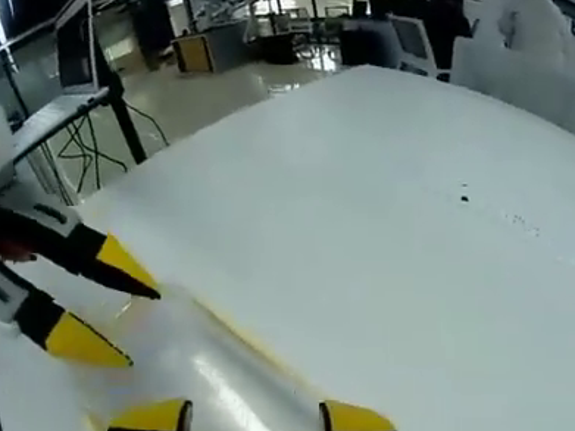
Along the camera's viewing axis, the spot at (203, 224) is 37 cm out.
Seen from the camera, of the spot at (44, 36) and the spot at (447, 353) the further one is the spot at (44, 36).
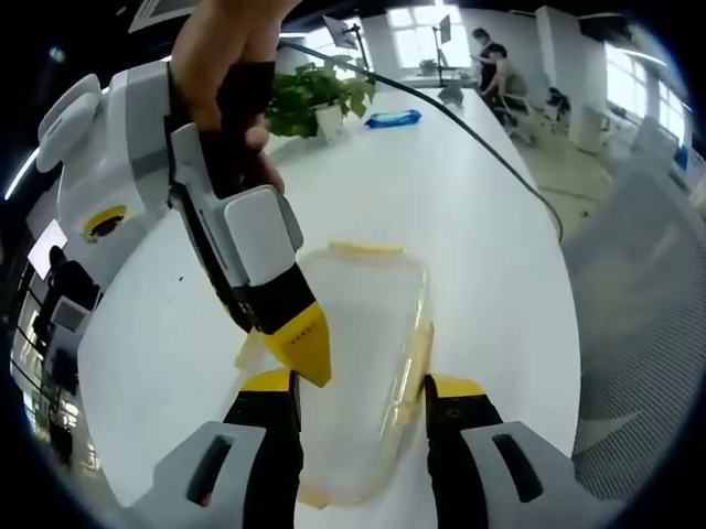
Along the camera's viewing axis, the spot at (415, 272) is 25 cm out.
Seen from the camera, of the spot at (302, 363) and the spot at (440, 310) the further one is the spot at (440, 310).
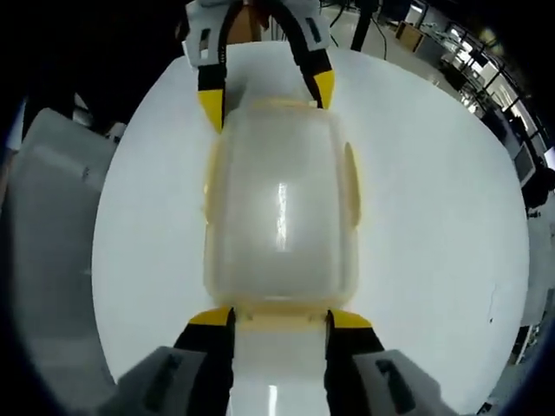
Along the camera's viewing axis, the spot at (141, 191) is 14 cm out.
Seen from the camera, of the spot at (184, 180) and the spot at (296, 358) the further one is the spot at (184, 180).
